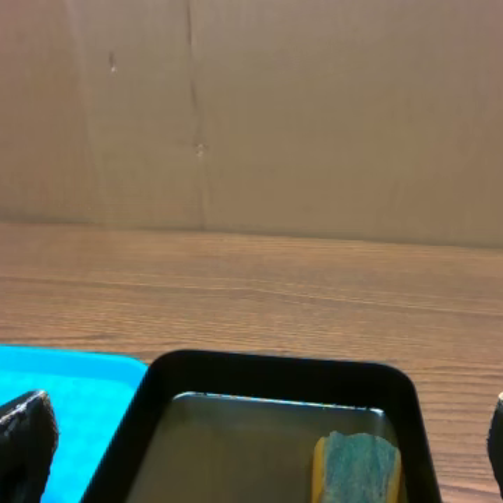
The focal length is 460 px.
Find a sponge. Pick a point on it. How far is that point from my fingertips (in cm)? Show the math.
Where the fingertips would meet: at (268, 416), depth ≈ 9.5 cm
Sponge: at (355, 467), depth ≈ 26.3 cm
Forward = object depth − fingertip depth = 26.3 − 9.5 = 16.8 cm
Right of the fingertips ≈ 5.0 cm
Down from the fingertips ≈ 9.2 cm
Total distance = √(forward² + right² + down²) = √(16.8² + 5.0² + 9.2²) = 19.8 cm
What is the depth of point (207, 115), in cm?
58.7
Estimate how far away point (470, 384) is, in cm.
37.5
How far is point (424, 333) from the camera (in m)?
0.440
